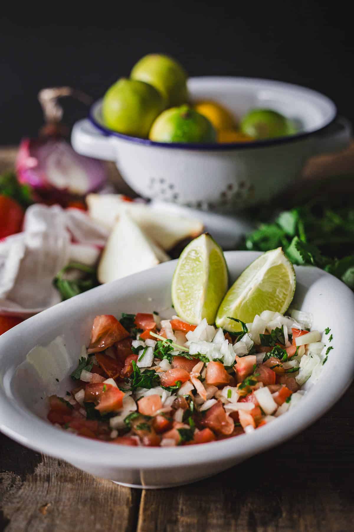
Pick the nearer of the colander handle at column 92, row 141 and the lime wedge at column 199, row 281.
lime wedge
At what distance from the camera does the purple onion skin appear? I need it in centimetres. Round it. Number only.
69
Determine the distance from the point at column 311, row 57 to the lime wedge at column 199, row 281. I need it in centimetres. Round it. Number only.
55
How far off is the diced tomato piece at column 105, row 333 from whoever took this picture? I need it in centimetres. Round it. Number only.
45
